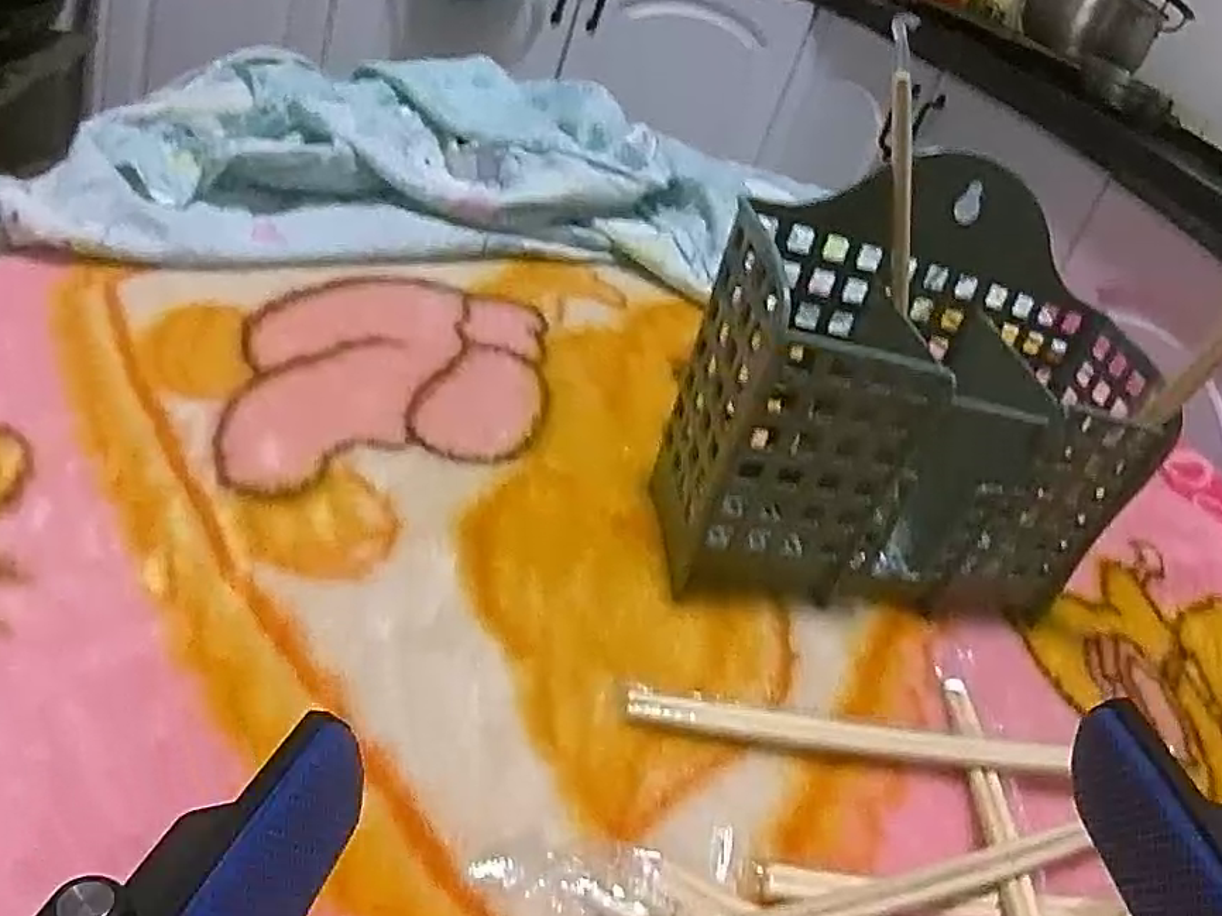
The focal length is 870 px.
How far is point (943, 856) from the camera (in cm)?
24.9
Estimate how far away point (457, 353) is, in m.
0.373
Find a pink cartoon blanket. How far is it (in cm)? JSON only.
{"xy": [130, 521], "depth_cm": 23.9}
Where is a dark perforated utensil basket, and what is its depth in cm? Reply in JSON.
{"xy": [946, 458], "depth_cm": 29.3}
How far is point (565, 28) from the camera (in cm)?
129.9
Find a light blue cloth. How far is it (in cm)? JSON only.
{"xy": [264, 157], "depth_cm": 39.2}
